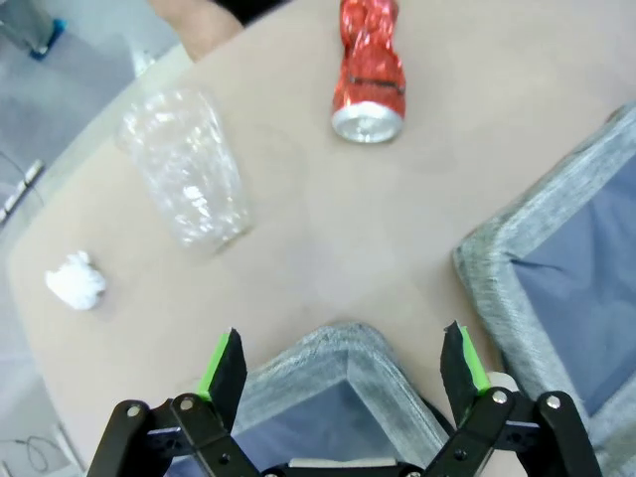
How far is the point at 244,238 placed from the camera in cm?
28.8

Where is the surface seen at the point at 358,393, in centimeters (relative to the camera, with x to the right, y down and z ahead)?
(2.7, 11.0, 25.1)

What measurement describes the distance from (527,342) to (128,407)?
0.593 ft

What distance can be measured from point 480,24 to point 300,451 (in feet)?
1.342

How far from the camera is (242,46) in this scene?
311 mm

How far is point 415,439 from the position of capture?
23.6cm

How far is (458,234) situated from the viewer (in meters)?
0.259

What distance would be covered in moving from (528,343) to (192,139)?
29.8 cm

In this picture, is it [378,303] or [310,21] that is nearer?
[378,303]

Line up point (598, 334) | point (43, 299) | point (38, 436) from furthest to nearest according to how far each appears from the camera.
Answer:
point (38, 436), point (43, 299), point (598, 334)

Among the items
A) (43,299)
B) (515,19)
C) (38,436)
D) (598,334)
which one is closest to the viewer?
(598,334)

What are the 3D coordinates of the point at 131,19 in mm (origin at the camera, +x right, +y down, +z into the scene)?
(-1026, -1216, 1484)

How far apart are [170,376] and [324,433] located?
0.471ft

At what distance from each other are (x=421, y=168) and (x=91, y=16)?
94.94 inches

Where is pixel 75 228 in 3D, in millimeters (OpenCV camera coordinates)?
(-266, -18, 326)

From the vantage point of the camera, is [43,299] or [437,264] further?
[43,299]

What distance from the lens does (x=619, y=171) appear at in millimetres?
229

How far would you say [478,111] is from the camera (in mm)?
266

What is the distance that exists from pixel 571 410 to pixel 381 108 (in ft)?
0.688

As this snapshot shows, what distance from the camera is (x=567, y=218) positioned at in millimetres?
236

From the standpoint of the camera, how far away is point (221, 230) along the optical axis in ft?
0.955

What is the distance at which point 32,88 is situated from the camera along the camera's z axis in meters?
1.589

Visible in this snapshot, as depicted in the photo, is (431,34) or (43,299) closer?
(431,34)
